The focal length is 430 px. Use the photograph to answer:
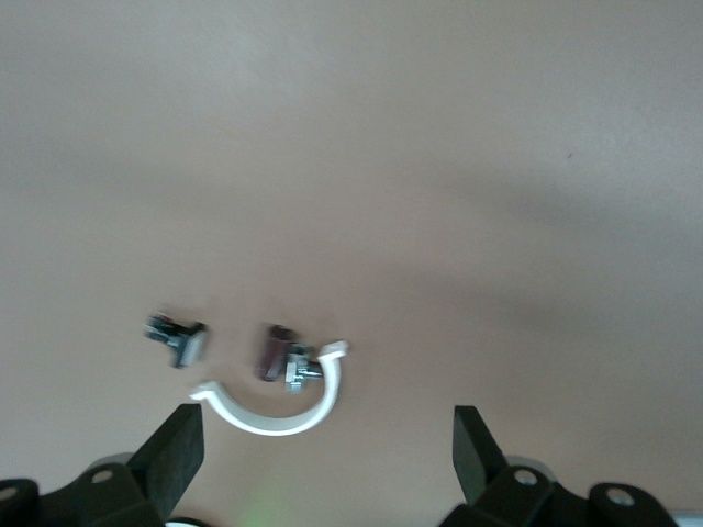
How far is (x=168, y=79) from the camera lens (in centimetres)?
41.2

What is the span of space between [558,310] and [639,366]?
0.396 feet

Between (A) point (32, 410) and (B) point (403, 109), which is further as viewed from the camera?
(A) point (32, 410)

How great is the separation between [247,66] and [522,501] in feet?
1.365

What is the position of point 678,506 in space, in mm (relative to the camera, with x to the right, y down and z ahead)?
(413, 305, 542)

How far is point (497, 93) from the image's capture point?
393 millimetres

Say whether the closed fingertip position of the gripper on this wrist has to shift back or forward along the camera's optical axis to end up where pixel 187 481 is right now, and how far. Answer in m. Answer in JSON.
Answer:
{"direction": "back", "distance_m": 0.028}

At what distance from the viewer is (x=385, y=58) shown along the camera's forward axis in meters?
0.391

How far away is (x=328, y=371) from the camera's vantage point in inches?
19.04

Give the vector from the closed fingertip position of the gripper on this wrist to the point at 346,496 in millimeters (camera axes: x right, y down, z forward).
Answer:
(-1, 250, 413)

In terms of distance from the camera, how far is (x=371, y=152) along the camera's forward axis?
0.420 m

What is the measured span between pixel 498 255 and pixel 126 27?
42.6cm

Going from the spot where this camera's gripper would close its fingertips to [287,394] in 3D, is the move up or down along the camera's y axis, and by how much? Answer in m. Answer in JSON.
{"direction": "down", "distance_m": 0.095}

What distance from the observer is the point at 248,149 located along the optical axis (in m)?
0.429

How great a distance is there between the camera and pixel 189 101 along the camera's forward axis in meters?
0.417

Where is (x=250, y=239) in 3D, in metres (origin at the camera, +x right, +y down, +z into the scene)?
(-0.113, -0.031, 0.462)

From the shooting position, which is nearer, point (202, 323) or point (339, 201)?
point (339, 201)

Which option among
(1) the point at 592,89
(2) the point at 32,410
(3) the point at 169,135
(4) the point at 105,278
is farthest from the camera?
(2) the point at 32,410

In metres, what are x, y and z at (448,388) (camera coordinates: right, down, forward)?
(0.112, 0.143, 0.507)

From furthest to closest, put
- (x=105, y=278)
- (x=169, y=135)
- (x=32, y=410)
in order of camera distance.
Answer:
(x=32, y=410)
(x=105, y=278)
(x=169, y=135)

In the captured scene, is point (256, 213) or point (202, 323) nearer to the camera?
point (256, 213)

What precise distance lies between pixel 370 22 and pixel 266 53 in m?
0.101

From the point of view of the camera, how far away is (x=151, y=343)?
51.8cm

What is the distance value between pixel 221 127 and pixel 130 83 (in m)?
0.098

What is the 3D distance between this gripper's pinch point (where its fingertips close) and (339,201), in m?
0.305

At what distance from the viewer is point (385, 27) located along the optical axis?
15.04 inches
